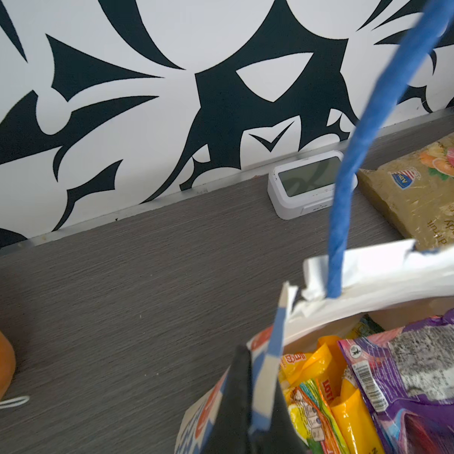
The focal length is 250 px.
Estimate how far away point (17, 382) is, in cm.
31.1
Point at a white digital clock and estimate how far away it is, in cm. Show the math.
Location: (299, 180)
Opposite edges: (301, 159), (316, 211)
Size in pixels = sqrt((316 - 301)^2 + (211 - 159)^2) = 54 px
True size ≈ 8.4 cm
Depth = focal length * true size / size in pixels = 250 * 8.4 / 54 = 38.9 cm
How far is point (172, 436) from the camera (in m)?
0.287
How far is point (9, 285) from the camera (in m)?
0.370
